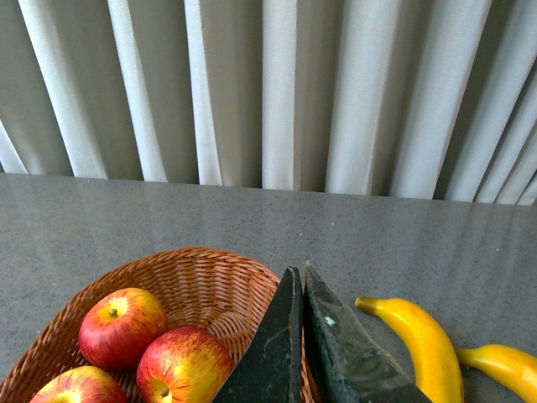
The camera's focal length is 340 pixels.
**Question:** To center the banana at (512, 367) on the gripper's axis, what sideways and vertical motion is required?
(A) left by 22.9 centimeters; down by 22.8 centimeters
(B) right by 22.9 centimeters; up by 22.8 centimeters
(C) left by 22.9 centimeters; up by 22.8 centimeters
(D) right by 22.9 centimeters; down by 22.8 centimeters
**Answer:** D

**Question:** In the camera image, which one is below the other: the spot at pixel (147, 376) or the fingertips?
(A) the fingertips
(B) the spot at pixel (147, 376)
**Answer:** B

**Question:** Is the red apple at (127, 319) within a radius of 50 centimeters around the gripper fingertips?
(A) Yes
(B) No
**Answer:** A

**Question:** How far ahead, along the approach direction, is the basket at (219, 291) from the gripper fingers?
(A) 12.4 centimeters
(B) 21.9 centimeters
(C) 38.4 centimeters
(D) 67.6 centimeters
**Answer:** B

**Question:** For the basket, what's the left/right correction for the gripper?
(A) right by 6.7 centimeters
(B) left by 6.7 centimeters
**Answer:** B

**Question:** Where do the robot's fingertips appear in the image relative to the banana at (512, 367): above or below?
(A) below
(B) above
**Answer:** B

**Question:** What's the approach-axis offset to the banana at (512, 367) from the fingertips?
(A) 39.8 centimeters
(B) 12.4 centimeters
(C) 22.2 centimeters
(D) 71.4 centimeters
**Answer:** B

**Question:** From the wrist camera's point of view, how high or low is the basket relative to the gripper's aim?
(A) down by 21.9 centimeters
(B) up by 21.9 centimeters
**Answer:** A

